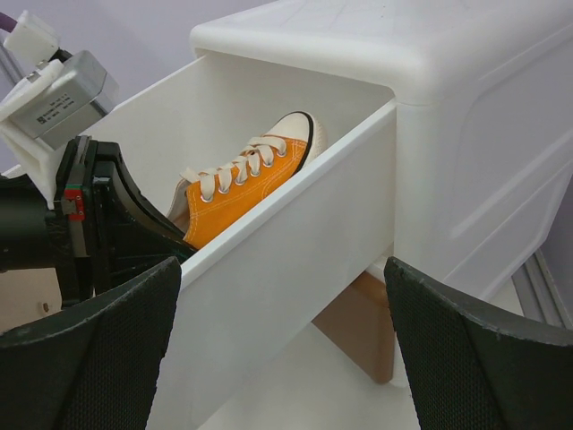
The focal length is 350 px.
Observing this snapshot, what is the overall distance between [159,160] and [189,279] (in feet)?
0.98

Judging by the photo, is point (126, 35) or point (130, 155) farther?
point (126, 35)

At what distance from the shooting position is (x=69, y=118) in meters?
0.16

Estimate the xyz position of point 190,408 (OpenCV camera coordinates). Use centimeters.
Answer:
(-6.4, 13.0, 23.5)

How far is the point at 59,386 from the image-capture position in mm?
69

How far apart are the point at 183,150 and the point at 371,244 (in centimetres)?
27.8

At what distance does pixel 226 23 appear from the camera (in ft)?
1.30

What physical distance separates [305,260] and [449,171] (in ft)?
0.41

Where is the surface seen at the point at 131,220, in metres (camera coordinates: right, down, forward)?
(-0.096, 0.003, 0.219)

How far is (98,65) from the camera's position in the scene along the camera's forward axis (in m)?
0.18

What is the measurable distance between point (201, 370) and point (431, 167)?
0.672 feet

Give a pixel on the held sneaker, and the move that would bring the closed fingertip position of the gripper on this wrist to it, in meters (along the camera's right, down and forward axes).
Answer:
[251, 179], offset (-0.027, -0.052, 0.154)

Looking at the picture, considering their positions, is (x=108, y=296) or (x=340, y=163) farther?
(x=340, y=163)

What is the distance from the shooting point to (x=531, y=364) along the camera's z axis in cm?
6.0

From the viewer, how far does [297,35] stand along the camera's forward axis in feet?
0.95

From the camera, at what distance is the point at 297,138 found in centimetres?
33.2

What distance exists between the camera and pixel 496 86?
250 mm
